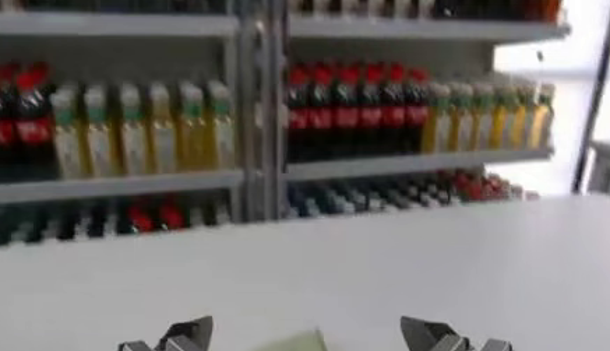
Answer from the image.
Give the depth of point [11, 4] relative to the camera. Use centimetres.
Approximately 94.8 centimetres
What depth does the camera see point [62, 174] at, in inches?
Approximately 40.9 inches
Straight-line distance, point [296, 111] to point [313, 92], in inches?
Approximately 2.7 inches
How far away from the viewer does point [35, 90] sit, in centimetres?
Approximately 99.6 centimetres
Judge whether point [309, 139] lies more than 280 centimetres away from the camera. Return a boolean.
False
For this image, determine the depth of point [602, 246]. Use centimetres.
Approximately 64.0 centimetres
